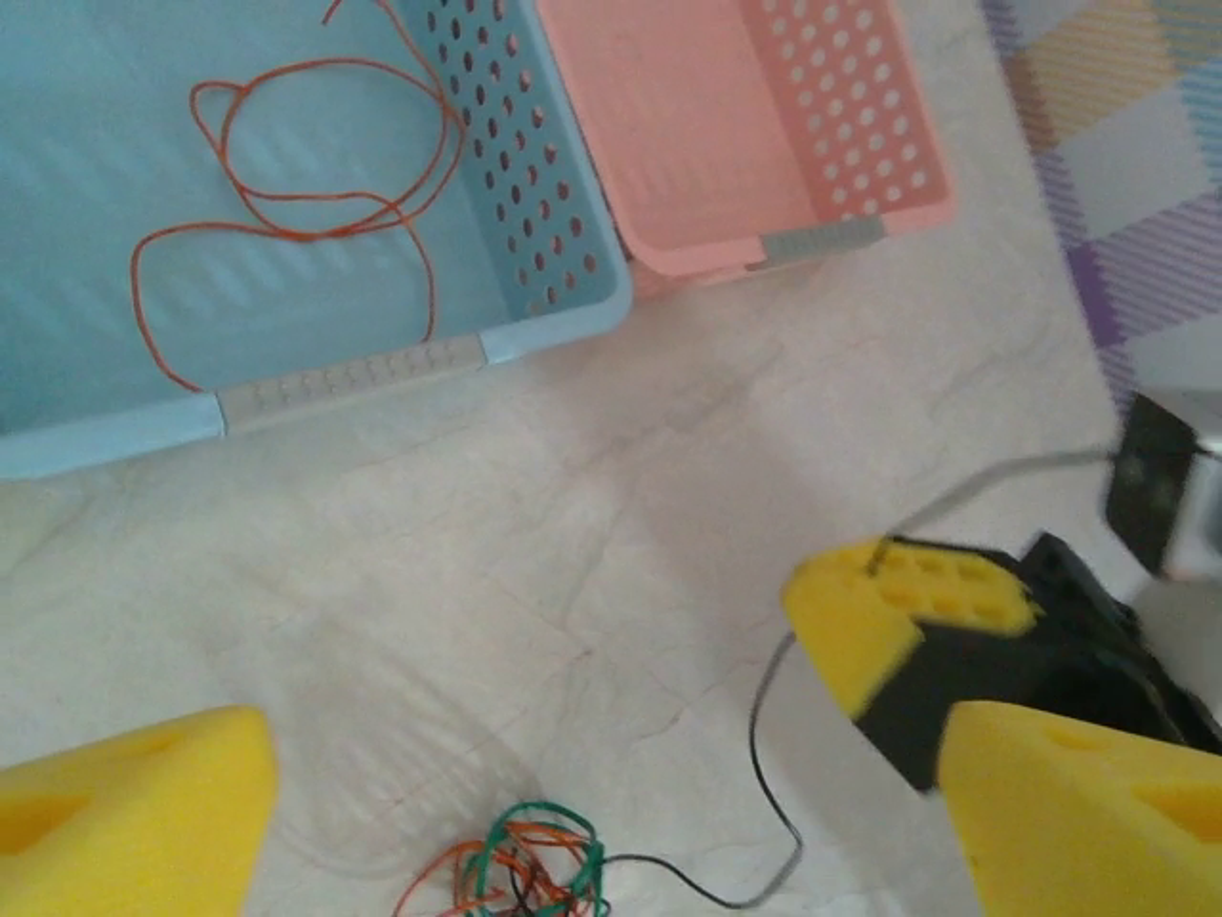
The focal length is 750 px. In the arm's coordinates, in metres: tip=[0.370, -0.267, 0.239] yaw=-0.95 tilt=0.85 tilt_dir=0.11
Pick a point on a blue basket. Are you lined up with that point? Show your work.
Blue basket: pixel (107, 163)
Spot straight below the gripper: (321, 688)
Error right in the picture: about -0.092 m
Error up in the picture: about 0.186 m
Picture right, in the arm's axes = (cos(yaw), sin(yaw)) = (cos(-0.95), sin(-0.95)) = (0.582, -0.813)
Picture up, in the arm's axes = (-sin(yaw), cos(yaw)) = (0.813, 0.582)
Move = error right * picture right + error up * picture up = -0.092 * (0.582, -0.813) + 0.186 * (0.813, 0.582) = (0.098, 0.183) m
Target = tip + move = (0.370, -0.267) + (0.098, 0.183) = (0.468, -0.084) m
Length of the move = sqrt(0.098^2 + 0.183^2) = 0.208 m
Lined up (within 0.02 m)? 0.208 >= 0.02, so no
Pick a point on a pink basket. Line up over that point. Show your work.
Pink basket: pixel (760, 134)
Spot straight below the gripper: (321, 688)
Error right in the picture: about 0.214 m
Error up in the picture: about 0.302 m
Picture right, in the arm's axes = (cos(yaw), sin(yaw)) = (cos(-0.95), sin(-0.95)) = (0.582, -0.813)
Picture up, in the arm's axes = (-sin(yaw), cos(yaw)) = (0.813, 0.582)
Move = error right * picture right + error up * picture up = 0.214 * (0.582, -0.813) + 0.302 * (0.813, 0.582) = (0.370, 0.002) m
Target = tip + move = (0.370, -0.267) + (0.370, 0.002) = (0.740, -0.265) m
Length of the move = sqrt(0.370^2 + 0.002^2) = 0.370 m
Lined up already (within 0.02 m)? 0.370 >= 0.02, so no
